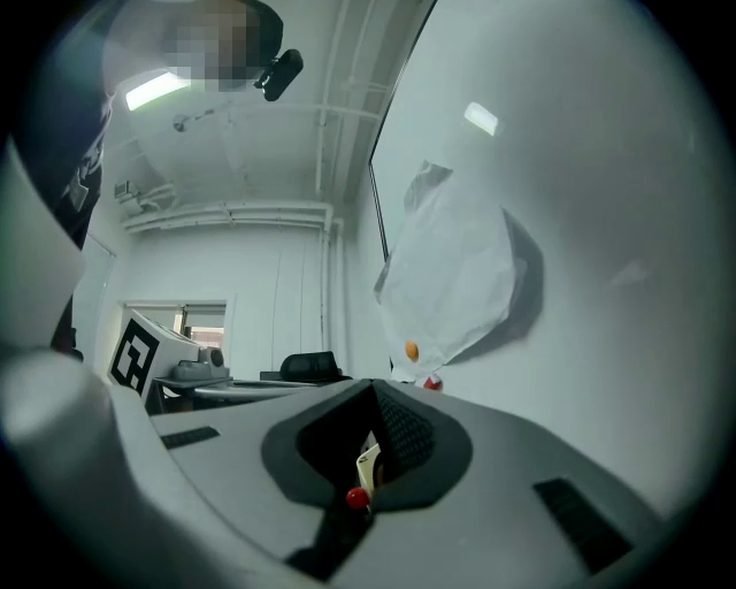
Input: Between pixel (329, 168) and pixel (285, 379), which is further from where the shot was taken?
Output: Of pixel (285, 379) and pixel (329, 168), the one with the larger depth is pixel (329, 168).
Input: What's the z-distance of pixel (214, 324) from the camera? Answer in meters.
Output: Pixel (214, 324) lies at roughly 1.75 meters from the camera.
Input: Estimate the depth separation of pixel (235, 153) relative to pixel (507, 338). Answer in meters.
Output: From the viewpoint, pixel (235, 153) is farther than pixel (507, 338) by approximately 1.49 meters.
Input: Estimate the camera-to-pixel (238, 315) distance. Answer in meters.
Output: Pixel (238, 315) lies at roughly 1.72 meters from the camera.
